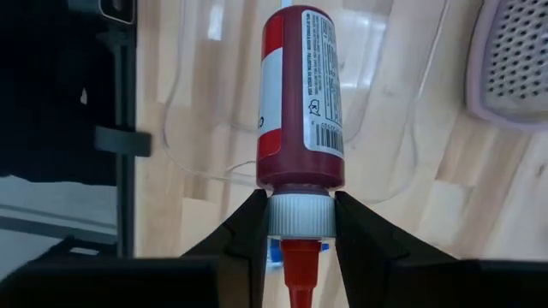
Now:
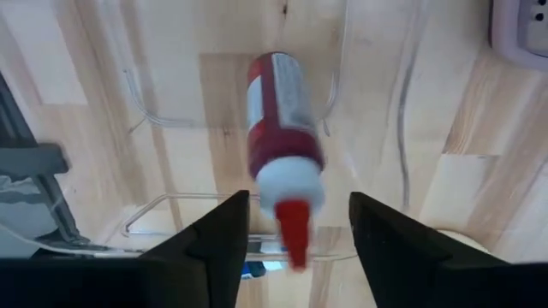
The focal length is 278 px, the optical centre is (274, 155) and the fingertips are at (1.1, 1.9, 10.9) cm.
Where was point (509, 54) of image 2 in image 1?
[476, 111]
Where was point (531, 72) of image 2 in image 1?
[491, 126]
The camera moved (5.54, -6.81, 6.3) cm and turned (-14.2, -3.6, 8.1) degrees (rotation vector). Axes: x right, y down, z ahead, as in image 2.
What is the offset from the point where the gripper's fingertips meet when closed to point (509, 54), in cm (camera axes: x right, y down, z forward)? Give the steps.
Same point in image 1: (476, 111)
Lens distortion: small
With the camera's turn undone = (476, 111) rotated by (14.2, 3.6, -8.1) degrees = (510, -3)
Disparity in y = -3 − 54 = -57 px
Pixels from centre = -3 − 155 = -158 px
Depth = (focal length × move down − pixels from centre × move ahead) ÷ disparity = (278 × (-6.81) − (-158) × 6.3) ÷ (-57) = (-1893.18 − (-995.4)) ÷ (-57) = -897.78 ÷ (-57) = 15.8 cm
Right of the camera ≈ 13.5 cm
Down from the camera ≈ -5.8 cm
Offset = (right, down, depth) − fingertips = (13.5, -5.8, 15.8) − (1.1, 1.9, 10.9) = (12.4, -7.7, 4.9) cm
Between the fingers? no
